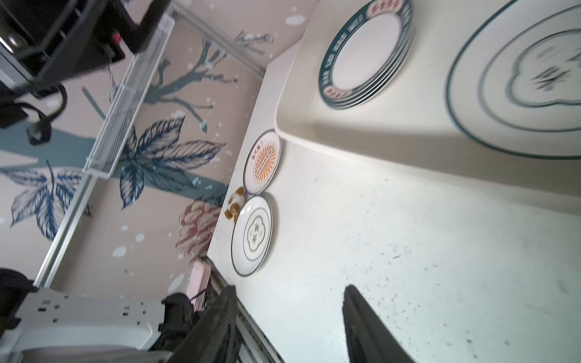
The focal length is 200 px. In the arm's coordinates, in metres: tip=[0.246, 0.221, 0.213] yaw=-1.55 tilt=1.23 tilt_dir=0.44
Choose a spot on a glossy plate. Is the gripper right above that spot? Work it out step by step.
Glossy plate: at (253, 228)
Going straight down, the gripper lands at: (438, 305)
Error right in the image: about -0.352 m
Error up in the image: about 0.169 m
Image right, in the arm's axes = (cos(yaw), sin(yaw)) = (cos(-1.55), sin(-1.55)) = (0.021, -1.000)
Image up, in the arm's axes = (-sin(yaw), cos(yaw)) = (1.000, 0.021)
Move = error right * image right + error up * image up = -0.352 * (0.021, -1.000) + 0.169 * (1.000, 0.021) = (0.162, 0.356) m
Target = tip + move = (0.246, 0.221) + (0.162, 0.356) = (0.408, 0.577) m
Length of the move = sqrt(0.162^2 + 0.356^2) = 0.391 m
Lined up (within 0.02 m)? 0.391 >= 0.02, so no
